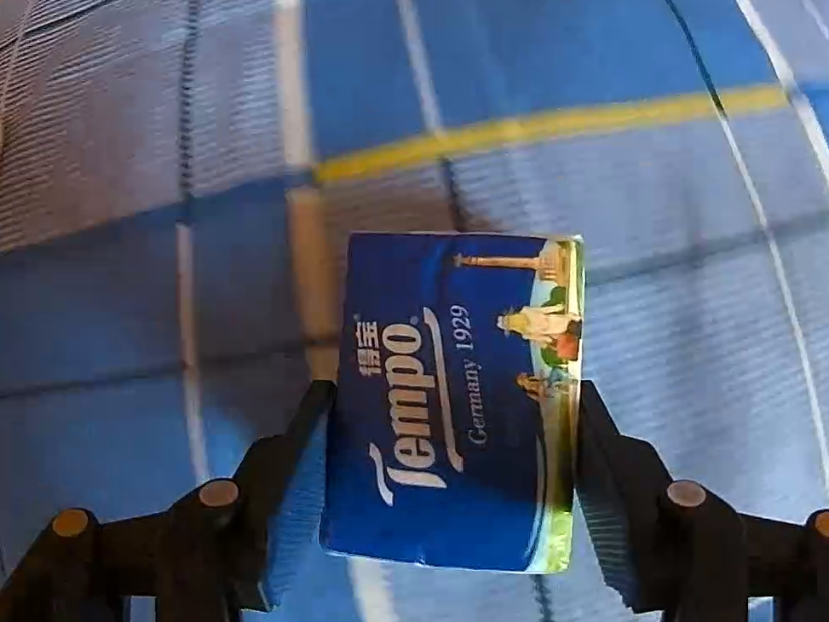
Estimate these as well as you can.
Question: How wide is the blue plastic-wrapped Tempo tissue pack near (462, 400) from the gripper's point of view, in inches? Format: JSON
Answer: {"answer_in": 1.9}

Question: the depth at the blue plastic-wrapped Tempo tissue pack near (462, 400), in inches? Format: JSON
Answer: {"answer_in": 3.8}

